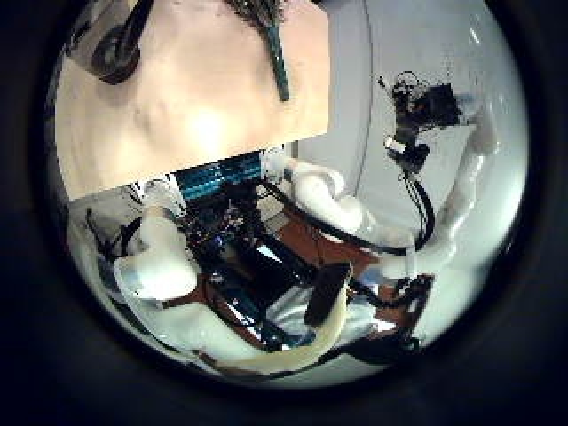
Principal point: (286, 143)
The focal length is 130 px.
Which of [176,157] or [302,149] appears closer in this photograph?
[176,157]

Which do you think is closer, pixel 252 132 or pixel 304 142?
pixel 252 132

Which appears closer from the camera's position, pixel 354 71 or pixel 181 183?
pixel 181 183

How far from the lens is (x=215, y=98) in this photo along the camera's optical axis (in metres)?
0.342

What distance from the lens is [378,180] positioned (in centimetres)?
100.0

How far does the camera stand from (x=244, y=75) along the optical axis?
38.3 cm

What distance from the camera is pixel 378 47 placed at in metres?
0.762

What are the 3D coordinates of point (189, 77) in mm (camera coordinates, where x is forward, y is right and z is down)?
(276, -251, -173)

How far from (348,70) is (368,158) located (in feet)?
2.594

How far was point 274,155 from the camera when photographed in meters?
0.556

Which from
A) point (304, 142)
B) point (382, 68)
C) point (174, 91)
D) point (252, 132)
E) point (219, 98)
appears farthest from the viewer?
point (304, 142)

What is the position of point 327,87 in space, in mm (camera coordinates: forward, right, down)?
(727, 240, -326)

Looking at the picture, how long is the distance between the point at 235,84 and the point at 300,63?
328mm

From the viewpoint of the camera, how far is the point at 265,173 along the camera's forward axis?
573 mm

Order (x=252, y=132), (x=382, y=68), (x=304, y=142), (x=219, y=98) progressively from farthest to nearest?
(x=304, y=142) > (x=382, y=68) > (x=252, y=132) > (x=219, y=98)

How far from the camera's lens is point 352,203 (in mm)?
316

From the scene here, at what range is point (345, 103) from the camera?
1.113 metres

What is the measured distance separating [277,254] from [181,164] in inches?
27.47

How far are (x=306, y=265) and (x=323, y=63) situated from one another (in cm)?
111.9

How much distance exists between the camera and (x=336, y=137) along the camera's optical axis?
1.248 m

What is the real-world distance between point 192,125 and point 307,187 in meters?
0.345

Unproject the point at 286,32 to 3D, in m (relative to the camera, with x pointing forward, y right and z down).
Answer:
(0.446, 0.002, -0.452)

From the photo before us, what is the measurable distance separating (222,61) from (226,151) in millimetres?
273
